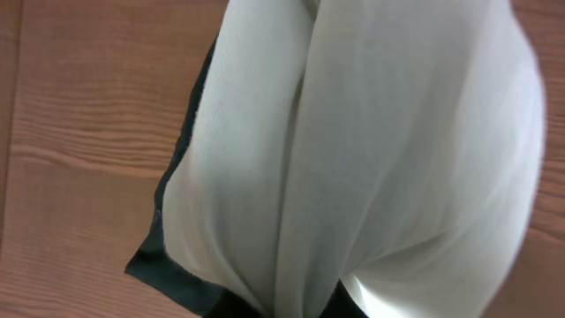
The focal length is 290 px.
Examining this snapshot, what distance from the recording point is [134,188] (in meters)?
0.318

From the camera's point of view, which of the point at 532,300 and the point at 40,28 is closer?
the point at 532,300

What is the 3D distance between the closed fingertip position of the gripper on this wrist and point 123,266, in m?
0.304

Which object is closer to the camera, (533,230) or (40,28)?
(533,230)

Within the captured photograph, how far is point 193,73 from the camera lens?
30.6 centimetres

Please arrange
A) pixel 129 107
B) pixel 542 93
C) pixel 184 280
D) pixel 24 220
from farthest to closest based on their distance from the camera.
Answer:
pixel 24 220 > pixel 129 107 > pixel 542 93 > pixel 184 280

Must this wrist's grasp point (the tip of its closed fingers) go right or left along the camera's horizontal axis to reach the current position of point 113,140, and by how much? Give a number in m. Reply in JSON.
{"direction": "left", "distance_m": 0.193}

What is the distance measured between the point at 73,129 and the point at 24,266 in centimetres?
18.0

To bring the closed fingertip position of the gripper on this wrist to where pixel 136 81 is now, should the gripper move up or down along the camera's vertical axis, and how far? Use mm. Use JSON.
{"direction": "up", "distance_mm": 121}

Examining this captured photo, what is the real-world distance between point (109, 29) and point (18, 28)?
12.6cm

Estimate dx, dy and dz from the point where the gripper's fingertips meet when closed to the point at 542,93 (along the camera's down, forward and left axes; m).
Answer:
(-0.092, 0.153, -0.227)

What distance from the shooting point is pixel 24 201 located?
0.345 meters

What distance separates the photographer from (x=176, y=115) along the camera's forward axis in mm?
309

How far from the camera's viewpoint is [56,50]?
336mm

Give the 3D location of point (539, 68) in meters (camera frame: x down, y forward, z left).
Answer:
(-0.080, 0.248, -0.223)

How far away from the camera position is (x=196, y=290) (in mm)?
180

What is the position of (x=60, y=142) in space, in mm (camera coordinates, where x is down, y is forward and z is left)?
(-20, 336, 265)

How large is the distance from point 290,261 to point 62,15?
42.0 cm

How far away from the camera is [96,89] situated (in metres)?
0.326

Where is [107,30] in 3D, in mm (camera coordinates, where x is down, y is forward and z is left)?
(-148, 324, 202)

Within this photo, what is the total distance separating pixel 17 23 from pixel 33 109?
10.6 centimetres

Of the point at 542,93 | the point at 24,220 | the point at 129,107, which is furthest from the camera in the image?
the point at 24,220

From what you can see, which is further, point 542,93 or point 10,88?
point 10,88

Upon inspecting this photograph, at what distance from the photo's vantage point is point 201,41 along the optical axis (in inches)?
11.98

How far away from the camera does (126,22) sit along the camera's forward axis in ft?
1.047

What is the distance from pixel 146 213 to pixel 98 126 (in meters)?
0.115

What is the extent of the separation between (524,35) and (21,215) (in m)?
0.569
